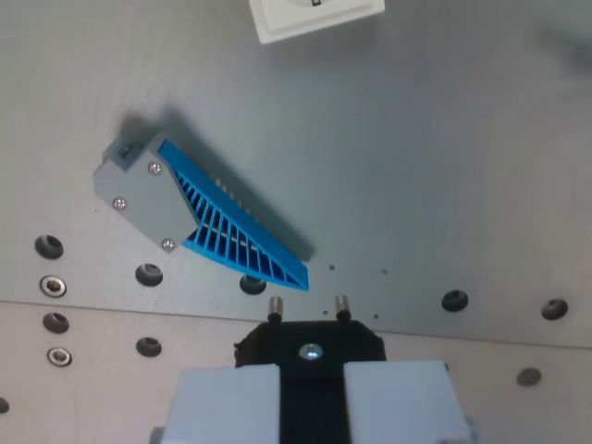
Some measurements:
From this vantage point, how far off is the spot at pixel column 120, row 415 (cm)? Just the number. 43.7
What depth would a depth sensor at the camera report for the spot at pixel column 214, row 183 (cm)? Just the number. 34.2
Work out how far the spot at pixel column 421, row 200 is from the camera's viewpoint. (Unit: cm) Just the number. 35.7
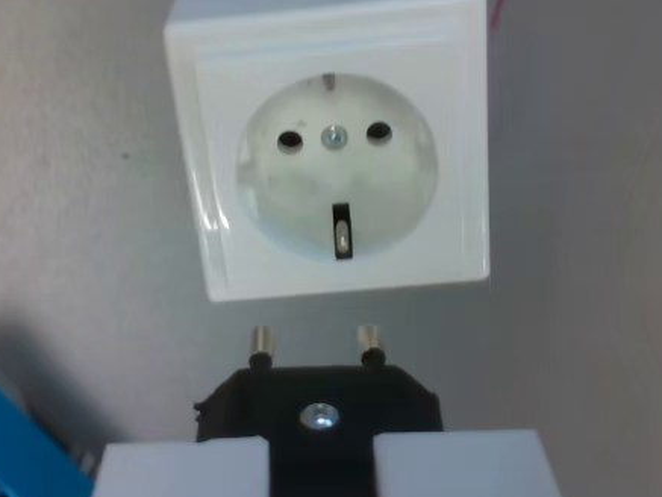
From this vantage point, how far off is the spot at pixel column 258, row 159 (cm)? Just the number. 18.8
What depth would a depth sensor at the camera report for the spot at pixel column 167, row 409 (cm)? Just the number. 26.7
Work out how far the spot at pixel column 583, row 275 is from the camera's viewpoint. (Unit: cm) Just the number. 24.7
